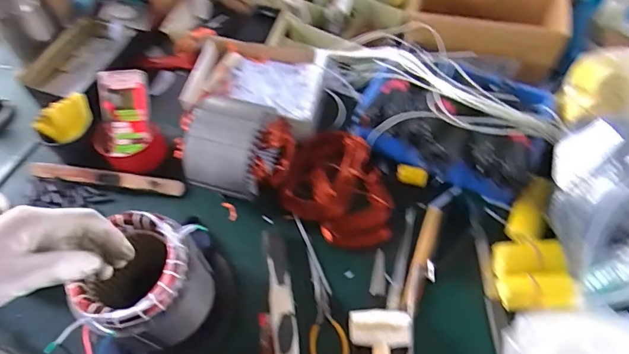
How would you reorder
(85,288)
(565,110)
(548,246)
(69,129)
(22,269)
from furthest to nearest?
(69,129) > (565,110) > (548,246) > (85,288) > (22,269)

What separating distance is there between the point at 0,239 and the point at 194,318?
304 mm

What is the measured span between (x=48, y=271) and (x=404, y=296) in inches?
18.65

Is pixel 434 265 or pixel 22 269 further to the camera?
pixel 434 265

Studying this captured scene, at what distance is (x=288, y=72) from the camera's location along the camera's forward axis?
2.860ft

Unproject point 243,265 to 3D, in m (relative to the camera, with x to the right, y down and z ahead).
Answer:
(-0.117, 0.145, 0.696)

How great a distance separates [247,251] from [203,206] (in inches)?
4.74

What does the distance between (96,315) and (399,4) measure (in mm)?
783

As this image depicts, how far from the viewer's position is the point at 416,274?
0.648 m

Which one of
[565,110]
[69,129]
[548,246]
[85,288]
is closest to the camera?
[85,288]

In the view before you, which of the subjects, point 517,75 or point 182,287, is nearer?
point 182,287

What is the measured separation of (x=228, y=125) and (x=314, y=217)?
0.670 feet

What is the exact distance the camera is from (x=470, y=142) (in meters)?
0.666

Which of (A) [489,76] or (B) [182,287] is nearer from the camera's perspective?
(B) [182,287]

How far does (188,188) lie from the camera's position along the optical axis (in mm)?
752

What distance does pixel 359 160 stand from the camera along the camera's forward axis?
2.418 ft

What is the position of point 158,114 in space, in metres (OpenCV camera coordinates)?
(-0.327, -0.130, 0.886)

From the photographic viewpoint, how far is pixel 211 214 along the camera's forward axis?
745 millimetres

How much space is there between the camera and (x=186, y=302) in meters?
0.540

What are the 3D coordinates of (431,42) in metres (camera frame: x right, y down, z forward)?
(0.226, -0.261, 0.820)

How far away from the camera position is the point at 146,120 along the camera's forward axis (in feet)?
2.560

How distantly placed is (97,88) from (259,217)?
1.239 feet

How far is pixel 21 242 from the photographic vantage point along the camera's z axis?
0.325 metres
